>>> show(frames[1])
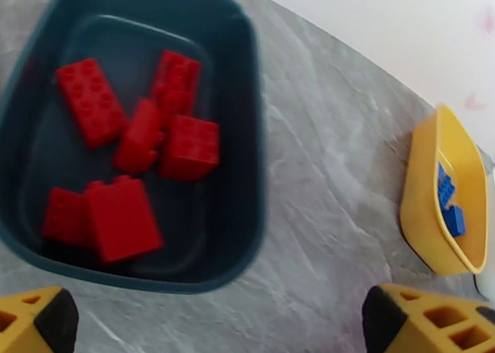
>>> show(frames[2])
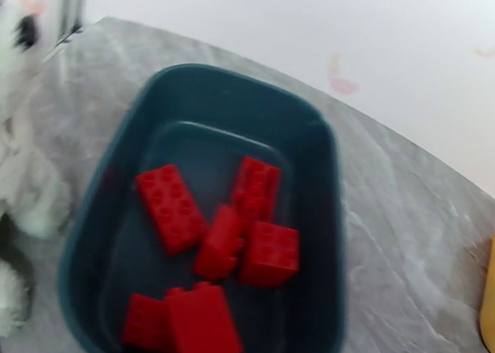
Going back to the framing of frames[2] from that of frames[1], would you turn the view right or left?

left

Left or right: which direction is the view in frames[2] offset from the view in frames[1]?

left

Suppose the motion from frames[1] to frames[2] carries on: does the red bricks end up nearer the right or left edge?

right

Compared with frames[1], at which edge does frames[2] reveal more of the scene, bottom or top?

top

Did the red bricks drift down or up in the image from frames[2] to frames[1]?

up

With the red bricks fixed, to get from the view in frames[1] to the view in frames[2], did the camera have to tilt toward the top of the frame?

yes

